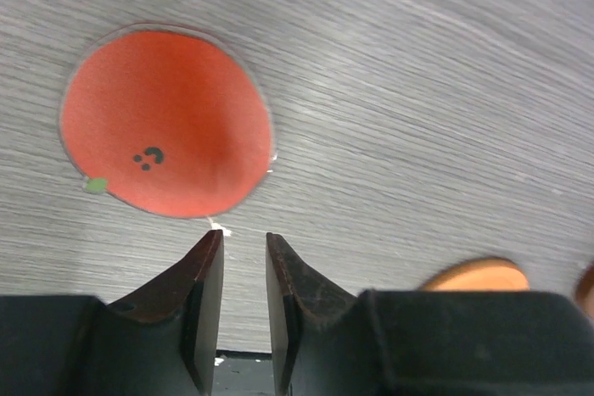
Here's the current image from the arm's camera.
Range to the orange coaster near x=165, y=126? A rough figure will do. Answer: ~15cm
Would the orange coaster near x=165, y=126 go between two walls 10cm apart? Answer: yep
